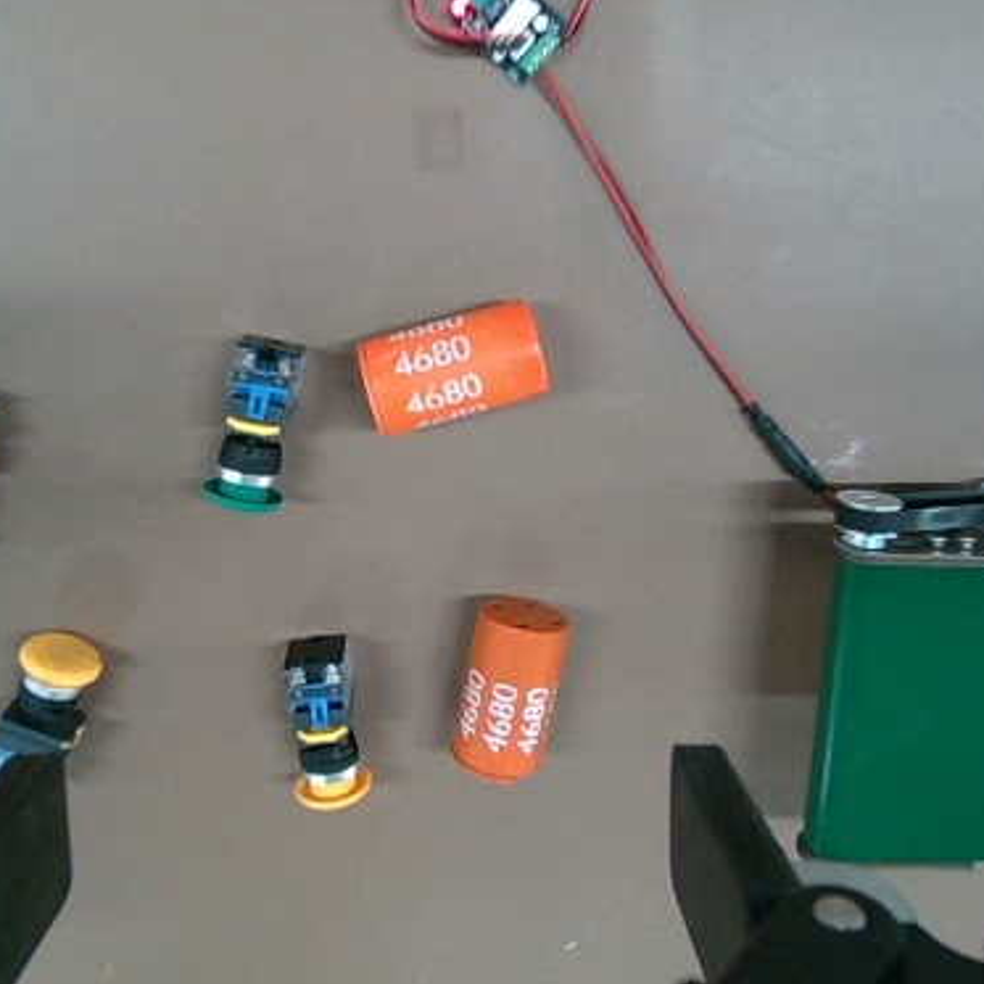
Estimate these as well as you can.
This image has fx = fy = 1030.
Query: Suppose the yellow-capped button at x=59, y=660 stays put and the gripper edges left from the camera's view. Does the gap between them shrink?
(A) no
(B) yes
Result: (B)
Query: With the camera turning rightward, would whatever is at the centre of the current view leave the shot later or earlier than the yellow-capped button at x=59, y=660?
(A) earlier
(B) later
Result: (B)
